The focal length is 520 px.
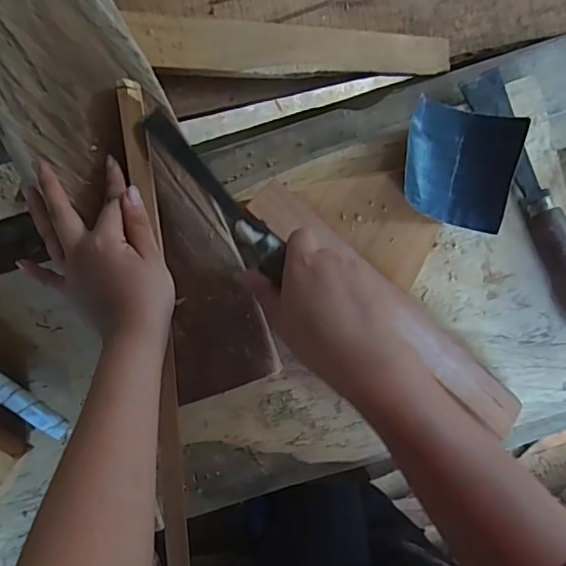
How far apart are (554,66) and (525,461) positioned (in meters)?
0.87

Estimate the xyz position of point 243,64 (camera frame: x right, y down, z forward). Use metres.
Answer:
(-0.035, -0.196, 0.492)

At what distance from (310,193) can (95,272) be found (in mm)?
198

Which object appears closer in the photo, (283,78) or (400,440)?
(400,440)

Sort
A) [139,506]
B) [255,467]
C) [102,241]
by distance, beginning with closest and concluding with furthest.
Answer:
[139,506] < [102,241] < [255,467]

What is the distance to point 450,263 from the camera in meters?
0.47

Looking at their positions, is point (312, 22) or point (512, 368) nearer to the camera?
point (512, 368)

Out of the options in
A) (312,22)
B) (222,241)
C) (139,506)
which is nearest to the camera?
(139,506)

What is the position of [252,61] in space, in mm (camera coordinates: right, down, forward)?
(-27, -198, 492)

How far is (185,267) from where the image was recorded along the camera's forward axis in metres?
0.41

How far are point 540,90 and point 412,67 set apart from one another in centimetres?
11.8

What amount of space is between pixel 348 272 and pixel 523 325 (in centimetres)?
22.5

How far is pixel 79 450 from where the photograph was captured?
29.7 cm

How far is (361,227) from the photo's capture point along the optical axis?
1.513ft

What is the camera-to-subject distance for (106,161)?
0.40 m

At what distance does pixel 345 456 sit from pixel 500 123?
1.042 ft

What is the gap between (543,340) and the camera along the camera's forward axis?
46.7 cm

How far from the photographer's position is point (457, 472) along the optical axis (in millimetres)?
294

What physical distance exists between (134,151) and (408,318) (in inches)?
9.91

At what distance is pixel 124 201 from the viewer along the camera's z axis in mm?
385

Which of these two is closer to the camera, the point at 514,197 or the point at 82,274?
the point at 82,274

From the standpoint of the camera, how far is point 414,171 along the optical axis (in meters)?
0.45

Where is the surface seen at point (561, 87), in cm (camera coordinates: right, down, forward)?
(26.3, -18.1, 50.6)
